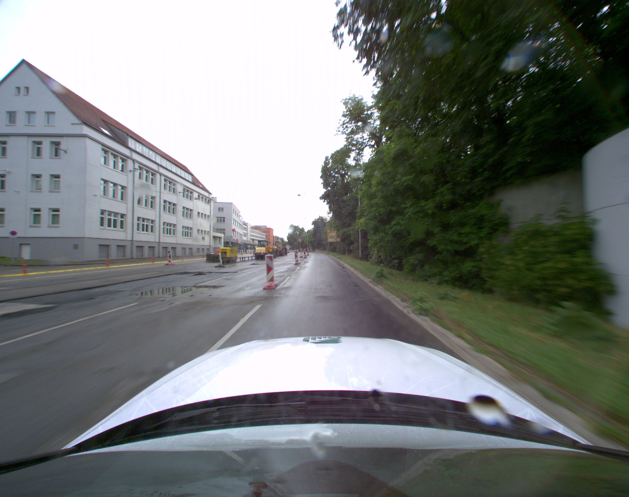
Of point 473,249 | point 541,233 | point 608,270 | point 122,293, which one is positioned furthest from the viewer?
point 473,249

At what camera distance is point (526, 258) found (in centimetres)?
652

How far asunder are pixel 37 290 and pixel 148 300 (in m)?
5.12

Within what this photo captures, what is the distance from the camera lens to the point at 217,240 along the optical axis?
212 feet

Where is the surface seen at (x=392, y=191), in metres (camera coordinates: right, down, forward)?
(3.38, -2.56, 10.86)

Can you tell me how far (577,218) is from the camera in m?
6.63

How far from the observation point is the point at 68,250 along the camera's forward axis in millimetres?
26077

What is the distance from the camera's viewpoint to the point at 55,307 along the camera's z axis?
20.2 ft

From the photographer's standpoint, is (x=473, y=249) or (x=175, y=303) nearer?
(x=175, y=303)

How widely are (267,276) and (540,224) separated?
28.9ft

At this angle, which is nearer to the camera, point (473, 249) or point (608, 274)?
point (608, 274)

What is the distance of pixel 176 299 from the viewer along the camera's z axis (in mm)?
6979

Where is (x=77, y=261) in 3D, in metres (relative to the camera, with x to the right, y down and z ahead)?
(-26.21, 1.57, 25.58)

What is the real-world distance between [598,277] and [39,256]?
42589 millimetres

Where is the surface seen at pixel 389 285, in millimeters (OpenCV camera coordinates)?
(2427, 1305, 8148)

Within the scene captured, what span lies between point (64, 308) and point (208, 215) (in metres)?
54.6

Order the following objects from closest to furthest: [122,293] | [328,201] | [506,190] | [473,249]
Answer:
[122,293]
[506,190]
[473,249]
[328,201]

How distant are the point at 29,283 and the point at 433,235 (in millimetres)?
16839

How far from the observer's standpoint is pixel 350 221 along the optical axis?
44.4 meters

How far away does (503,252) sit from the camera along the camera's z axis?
759 cm

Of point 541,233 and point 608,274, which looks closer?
point 608,274

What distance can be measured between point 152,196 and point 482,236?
144ft

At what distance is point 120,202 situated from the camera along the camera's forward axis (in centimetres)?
3109
